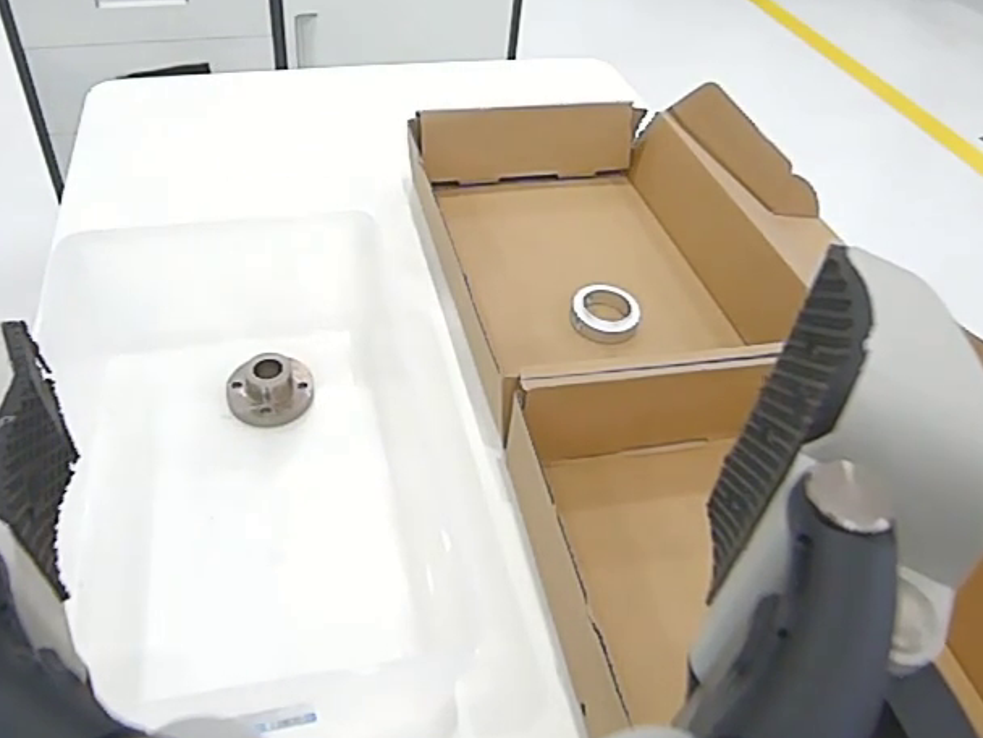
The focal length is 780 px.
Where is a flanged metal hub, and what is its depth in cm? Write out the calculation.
Position in the image: (272, 392)
Edges: (227, 390), (314, 390)
Span in the image = 314 − 227 = 87 px
Real span ≈ 5.5 cm
Distance from the camera = focal length × real span / span in the image = 780 × 5.5 / 87 = 49.3 cm
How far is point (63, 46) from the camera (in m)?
1.09
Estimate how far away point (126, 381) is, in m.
0.51
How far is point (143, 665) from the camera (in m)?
0.38
